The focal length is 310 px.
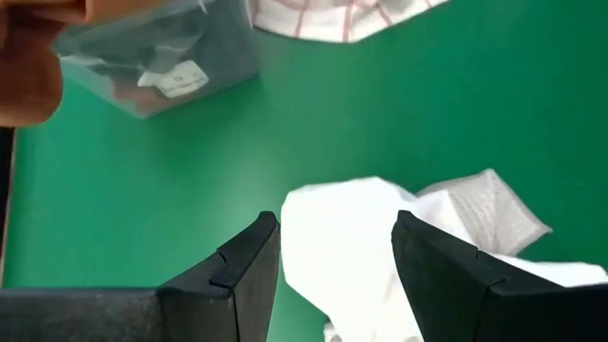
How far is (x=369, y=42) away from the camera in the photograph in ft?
1.16

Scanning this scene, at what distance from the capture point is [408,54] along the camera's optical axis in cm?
35.1

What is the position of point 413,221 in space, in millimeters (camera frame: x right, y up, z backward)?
(33, -15, -95)

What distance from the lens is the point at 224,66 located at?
0.31 meters

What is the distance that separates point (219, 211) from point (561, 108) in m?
0.38

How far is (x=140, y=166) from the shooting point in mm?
323

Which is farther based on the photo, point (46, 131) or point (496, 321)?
point (46, 131)

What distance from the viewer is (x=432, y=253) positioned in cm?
7.6

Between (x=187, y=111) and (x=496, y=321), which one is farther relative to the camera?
(x=187, y=111)

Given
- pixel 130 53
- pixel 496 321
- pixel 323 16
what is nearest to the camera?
pixel 496 321

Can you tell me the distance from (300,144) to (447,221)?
159mm

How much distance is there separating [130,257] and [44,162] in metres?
0.15

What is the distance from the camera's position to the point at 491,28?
358mm

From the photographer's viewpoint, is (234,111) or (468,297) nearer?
(468,297)

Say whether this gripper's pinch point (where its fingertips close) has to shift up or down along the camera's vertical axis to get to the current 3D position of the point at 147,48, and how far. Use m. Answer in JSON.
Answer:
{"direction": "up", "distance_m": 0.118}

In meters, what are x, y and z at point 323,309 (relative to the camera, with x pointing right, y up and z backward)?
(0.013, -0.108, -0.246)

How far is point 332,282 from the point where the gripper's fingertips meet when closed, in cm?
14.7

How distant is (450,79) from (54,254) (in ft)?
1.49

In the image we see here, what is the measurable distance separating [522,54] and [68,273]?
53.8 cm

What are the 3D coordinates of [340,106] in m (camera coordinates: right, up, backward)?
(0.037, 0.073, -0.336)

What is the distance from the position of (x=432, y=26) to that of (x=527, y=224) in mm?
242

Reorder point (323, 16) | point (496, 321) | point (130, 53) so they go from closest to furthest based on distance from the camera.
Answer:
1. point (496, 321)
2. point (130, 53)
3. point (323, 16)

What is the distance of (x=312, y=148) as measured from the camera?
0.32 meters

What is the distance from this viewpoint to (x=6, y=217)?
312 mm

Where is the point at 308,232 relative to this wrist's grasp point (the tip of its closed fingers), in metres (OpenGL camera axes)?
(-0.009, -0.030, -0.152)

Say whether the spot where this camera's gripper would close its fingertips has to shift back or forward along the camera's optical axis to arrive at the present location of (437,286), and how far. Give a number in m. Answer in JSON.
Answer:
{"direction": "back", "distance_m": 0.035}

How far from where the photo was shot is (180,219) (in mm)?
308
